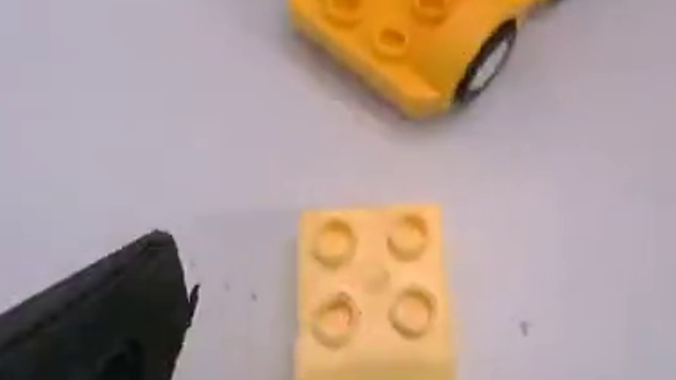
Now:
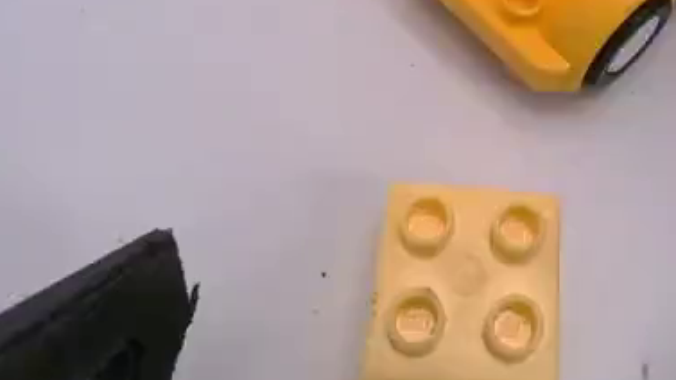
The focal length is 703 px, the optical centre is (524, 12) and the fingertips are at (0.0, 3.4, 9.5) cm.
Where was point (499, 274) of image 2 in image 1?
[398, 271]
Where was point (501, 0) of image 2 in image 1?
[374, 44]
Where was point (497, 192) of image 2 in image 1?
[389, 207]
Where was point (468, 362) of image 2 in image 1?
[382, 345]
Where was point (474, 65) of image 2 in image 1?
[355, 102]
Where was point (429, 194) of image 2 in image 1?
[334, 215]
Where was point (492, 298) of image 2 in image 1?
[395, 291]
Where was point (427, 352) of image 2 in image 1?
[347, 342]
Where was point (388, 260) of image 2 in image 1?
[306, 274]
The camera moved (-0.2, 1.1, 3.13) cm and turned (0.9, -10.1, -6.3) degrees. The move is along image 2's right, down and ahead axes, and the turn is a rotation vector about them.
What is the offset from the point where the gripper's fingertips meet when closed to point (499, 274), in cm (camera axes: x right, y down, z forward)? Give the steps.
Match in image 1: (398, 271)
Lens distortion: small
Corrected for the turn = (398, 271) rotated by (-0.9, 10.1, 6.3) degrees = (495, 270)
Parallax in x = 495 - 499 = -4 px, too small to triangulate
Estimated depth ≈ 12.1 cm
Right of the camera = (x - centre x) * depth / focal length = (499 - 524) * 12.1 / 703 = -0.4 cm
Down from the camera = (y - centre y) * depth / focal length = (274 - 12) * 12.1 / 703 = 4.5 cm
Offset = (right, down, depth) - fingertips = (-0.4, 4.5, 12.1) - (0.0, 3.4, 9.5) = (-0.4, 1.1, 2.6) cm
Between the fingers? no
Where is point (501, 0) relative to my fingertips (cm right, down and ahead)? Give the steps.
Match in image 1: (374, 44)
Lens distortion: small
Corrected for the turn = (374, 44) rotated by (-0.9, 10.1, 6.3) degrees = (497, 45)
Parallax in y = 45 - 0 = 45 px
Pixels from centre = 45 - 12 = 33 px
Depth = (focal length * move down - pixels from centre * move ahead) / parallax = (703 * 1.1 - 33 * 3.13) / 45 = (773.3 - 103.29) / 45 = 670.01 / 45 = 14.9 cm
Right of the camera = (x - centre x) * depth / focal length = (501 - 524) * 14.9 / 703 = -0.5 cm
Down from the camera = (y - centre y) * depth / focal length = (0 - 12) * 14.9 / 703 = -0.3 cm
Offset = (right, down, depth) - fingertips = (-0.5, -0.3, 14.9) - (0.0, 3.4, 9.5) = (-0.5, -3.7, 5.4) cm
Between the fingers? no
